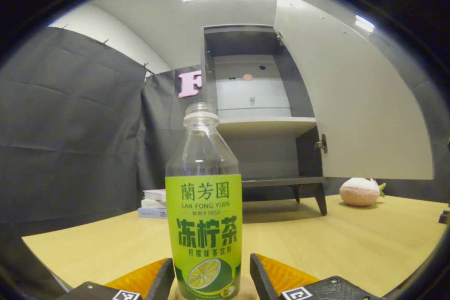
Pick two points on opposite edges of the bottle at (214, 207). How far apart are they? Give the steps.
True span ≈ 5.7 cm
Edges: (167, 212), (242, 205)
Apparent span = √((242 − 167)² + (212 − 205)²) = 75 px
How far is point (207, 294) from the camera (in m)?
0.106
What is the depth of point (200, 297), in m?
0.107
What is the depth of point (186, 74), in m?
1.299
